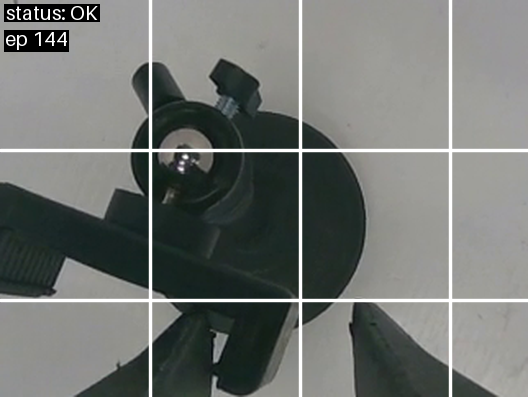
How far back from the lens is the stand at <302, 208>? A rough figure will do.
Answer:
32 centimeters.
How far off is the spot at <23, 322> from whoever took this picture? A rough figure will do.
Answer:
33 centimeters.
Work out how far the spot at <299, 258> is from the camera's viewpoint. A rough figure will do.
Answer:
31 centimeters.
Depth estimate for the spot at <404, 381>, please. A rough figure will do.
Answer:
9 centimeters.
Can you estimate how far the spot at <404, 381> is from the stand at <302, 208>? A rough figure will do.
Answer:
22 centimeters.
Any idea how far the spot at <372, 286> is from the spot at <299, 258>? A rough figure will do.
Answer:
4 centimeters.
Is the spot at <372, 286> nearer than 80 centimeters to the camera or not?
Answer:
Yes.
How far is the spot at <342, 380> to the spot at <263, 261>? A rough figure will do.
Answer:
7 centimeters.
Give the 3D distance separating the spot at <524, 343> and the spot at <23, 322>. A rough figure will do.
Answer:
25 centimeters.
